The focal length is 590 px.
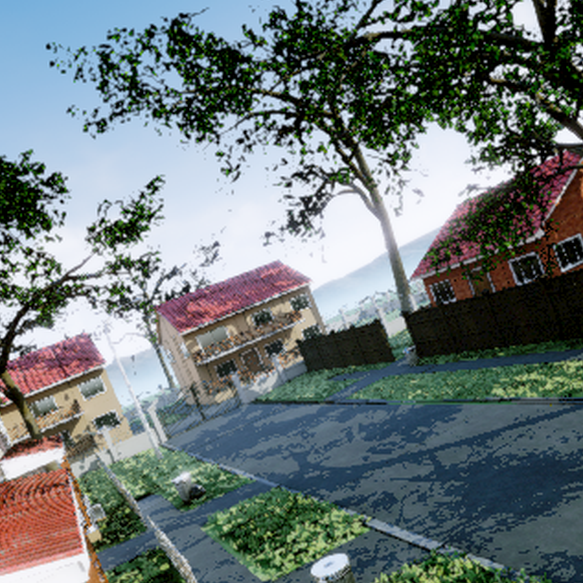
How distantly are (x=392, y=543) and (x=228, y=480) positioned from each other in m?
10.8

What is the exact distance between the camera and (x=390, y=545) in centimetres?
1127

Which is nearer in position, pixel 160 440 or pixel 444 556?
pixel 444 556

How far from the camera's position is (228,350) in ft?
161

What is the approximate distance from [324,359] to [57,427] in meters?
22.4

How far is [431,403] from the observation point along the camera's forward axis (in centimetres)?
2136

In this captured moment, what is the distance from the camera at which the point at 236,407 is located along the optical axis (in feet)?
135

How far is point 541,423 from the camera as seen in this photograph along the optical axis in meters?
15.0

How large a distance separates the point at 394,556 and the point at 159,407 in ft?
195

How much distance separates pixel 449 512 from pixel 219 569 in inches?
214

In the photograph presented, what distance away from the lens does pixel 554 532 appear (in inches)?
378

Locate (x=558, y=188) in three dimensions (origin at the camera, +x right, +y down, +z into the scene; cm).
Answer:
(1313, -478, 3061)

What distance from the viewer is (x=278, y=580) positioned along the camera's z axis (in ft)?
37.1

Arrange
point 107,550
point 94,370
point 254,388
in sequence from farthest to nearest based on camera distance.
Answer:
point 94,370 > point 254,388 > point 107,550

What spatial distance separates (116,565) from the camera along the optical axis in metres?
15.8

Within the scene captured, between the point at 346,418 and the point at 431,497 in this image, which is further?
the point at 346,418

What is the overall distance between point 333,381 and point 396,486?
2002 cm

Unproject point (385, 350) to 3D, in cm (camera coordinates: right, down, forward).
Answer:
(527, 356, 3333)

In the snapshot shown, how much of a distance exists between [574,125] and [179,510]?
16079mm

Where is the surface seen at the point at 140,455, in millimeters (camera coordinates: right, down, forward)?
(-9707, 10676, 36348)

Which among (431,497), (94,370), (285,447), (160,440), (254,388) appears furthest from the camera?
(94,370)

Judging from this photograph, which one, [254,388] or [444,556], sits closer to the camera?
[444,556]

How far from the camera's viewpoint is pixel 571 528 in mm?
9525
